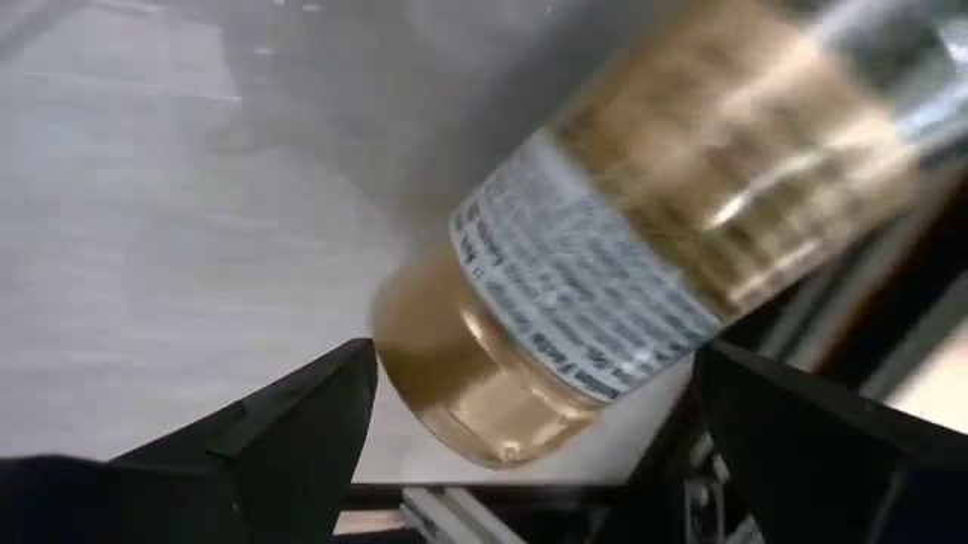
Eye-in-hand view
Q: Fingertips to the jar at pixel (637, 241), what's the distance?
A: Around 3.8 cm
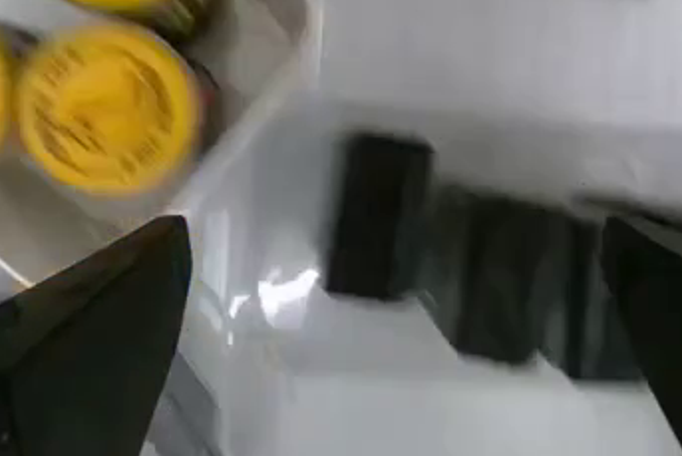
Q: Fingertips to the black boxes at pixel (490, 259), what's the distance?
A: Around 12.1 cm
